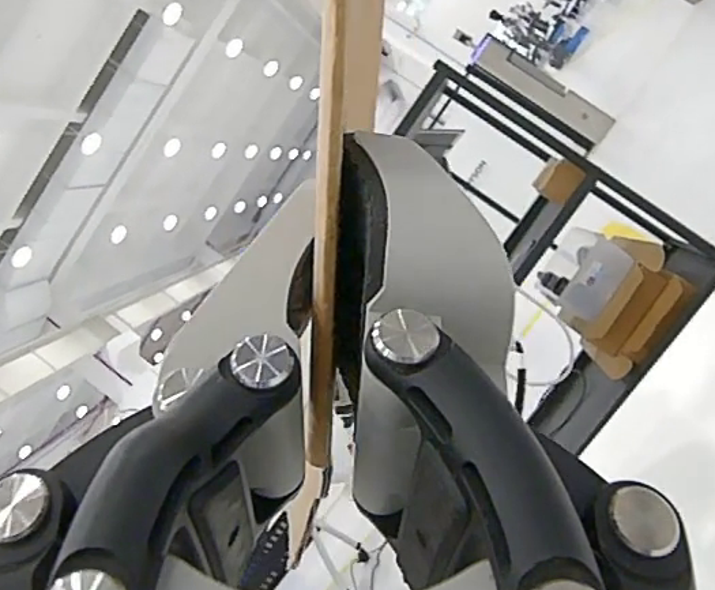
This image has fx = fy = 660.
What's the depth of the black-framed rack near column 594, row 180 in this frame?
Approximately 134.6 centimeters.
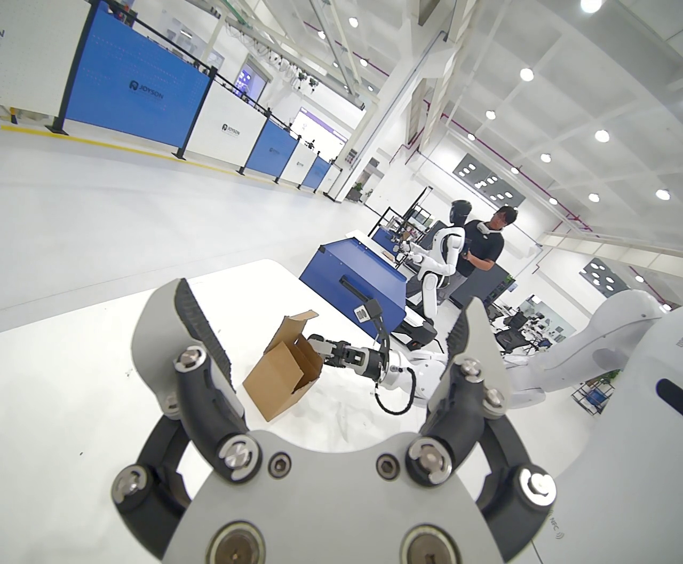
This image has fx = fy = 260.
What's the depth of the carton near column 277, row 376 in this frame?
Approximately 40.8 centimeters.
